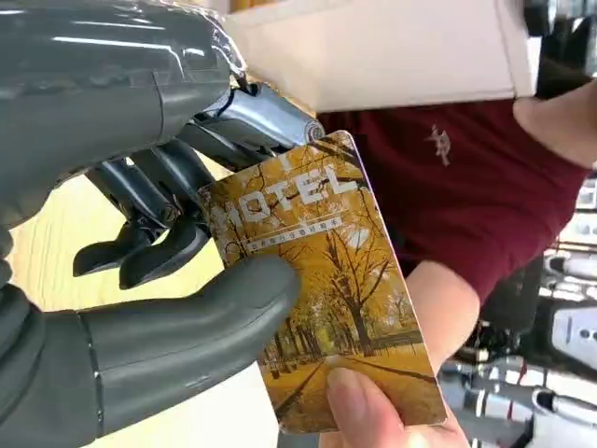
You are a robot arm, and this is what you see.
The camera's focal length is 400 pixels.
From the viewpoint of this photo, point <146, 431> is 0.3 meters away.
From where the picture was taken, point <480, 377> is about 1.6 meters away.
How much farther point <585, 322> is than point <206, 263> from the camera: 1.1 meters.
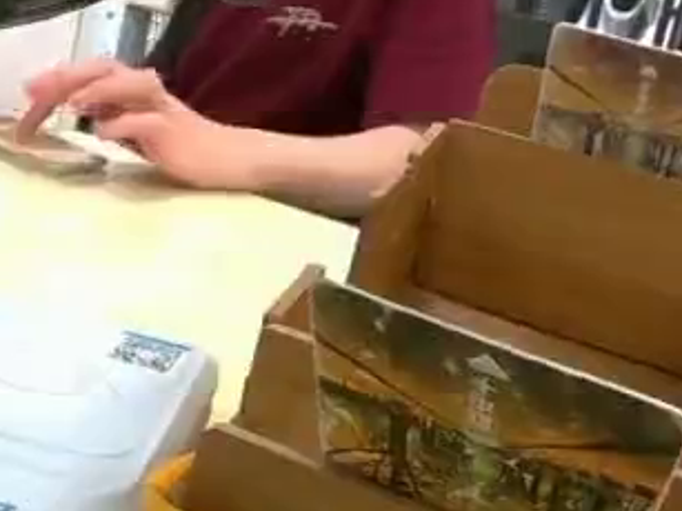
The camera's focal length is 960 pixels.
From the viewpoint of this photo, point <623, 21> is 1.9 meters away.
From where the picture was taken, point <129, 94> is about 0.6 meters away.
